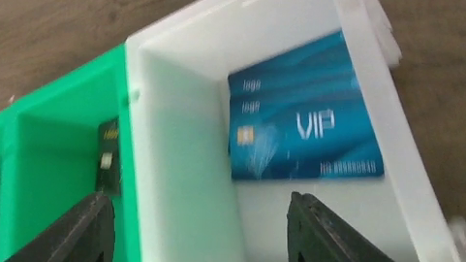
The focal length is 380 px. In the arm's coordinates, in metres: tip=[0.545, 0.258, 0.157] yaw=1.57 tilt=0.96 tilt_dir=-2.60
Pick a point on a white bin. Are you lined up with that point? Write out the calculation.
White bin: pixel (212, 230)
Where the gripper would land, going straight down: (352, 215)
Gap right in the image ≈ -0.064 m
Gap up in the image ≈ -0.007 m
Image right, in the arm's axes = (cos(yaw), sin(yaw)) = (cos(1.57), sin(1.57)) = (0.001, 1.000)
Image up, in the arm's axes = (-sin(yaw), cos(yaw)) = (-1.000, 0.001)
Move = gap right × image right + gap up × image up = -0.064 × (0.001, 1.000) + (-0.007) × (-1.000, 0.001) = (0.007, -0.064) m
Target = tip + move = (0.545, 0.258) + (0.007, -0.064) = (0.552, 0.194) m
Length of the move = √(0.007² + (-0.064)²) = 0.064 m
Lined up (within 0.02 m)? 0.064 ≥ 0.02, so no
